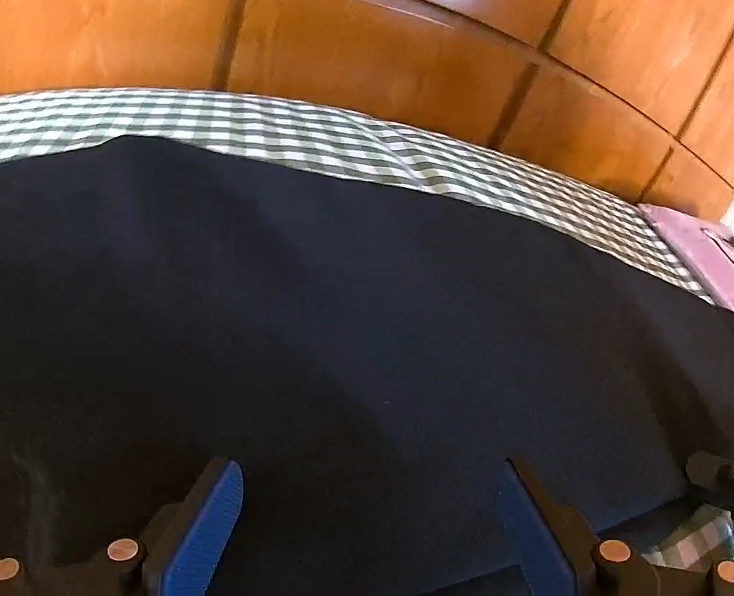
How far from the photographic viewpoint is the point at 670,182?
733mm

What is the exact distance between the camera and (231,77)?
1.444ft

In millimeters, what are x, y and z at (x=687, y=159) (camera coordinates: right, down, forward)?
(647, -300, 695)

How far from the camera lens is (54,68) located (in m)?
0.35

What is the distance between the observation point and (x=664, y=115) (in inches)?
23.95

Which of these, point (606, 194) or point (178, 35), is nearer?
point (178, 35)

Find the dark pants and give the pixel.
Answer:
(308, 344)

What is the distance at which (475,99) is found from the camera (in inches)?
21.03

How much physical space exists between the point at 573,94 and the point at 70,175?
0.63m

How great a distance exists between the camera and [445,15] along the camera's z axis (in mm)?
442

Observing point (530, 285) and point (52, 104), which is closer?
point (530, 285)

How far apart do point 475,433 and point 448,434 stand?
0.039 ft

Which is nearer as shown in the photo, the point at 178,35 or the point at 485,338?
the point at 485,338

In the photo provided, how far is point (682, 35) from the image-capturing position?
1.620 ft

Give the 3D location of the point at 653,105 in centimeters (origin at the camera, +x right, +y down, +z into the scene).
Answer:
(48.5, -34.4, 59.0)

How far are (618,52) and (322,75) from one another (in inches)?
17.43

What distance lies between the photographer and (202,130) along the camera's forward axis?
1.066 feet

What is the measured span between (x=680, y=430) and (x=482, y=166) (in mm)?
349
